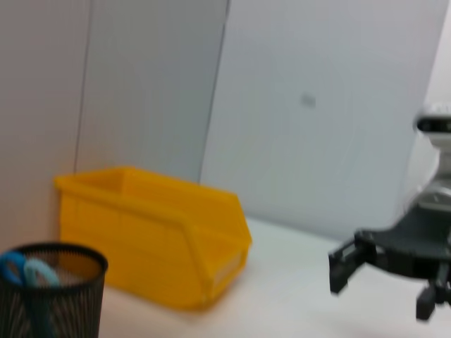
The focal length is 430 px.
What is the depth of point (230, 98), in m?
0.88
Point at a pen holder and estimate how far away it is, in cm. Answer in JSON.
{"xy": [49, 296], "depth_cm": 29.8}
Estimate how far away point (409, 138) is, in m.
0.79
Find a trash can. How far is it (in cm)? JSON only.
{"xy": [156, 233], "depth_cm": 46.8}
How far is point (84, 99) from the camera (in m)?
0.53
